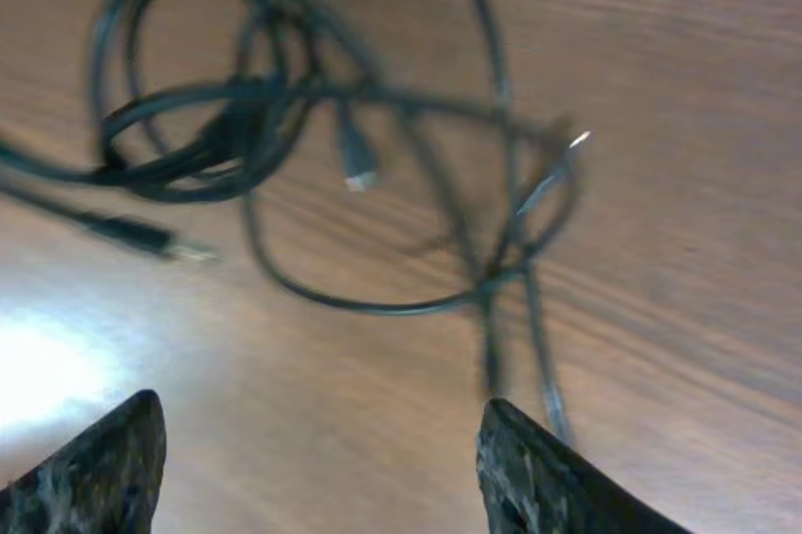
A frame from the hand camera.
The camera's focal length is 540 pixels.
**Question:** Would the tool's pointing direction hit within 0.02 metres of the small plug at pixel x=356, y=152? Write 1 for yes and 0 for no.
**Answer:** 0

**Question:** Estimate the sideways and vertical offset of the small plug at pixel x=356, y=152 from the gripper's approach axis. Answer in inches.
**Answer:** 0.7 inches to the right, then 1.0 inches down

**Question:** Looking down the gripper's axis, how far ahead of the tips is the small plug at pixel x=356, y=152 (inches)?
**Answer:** 10.3 inches

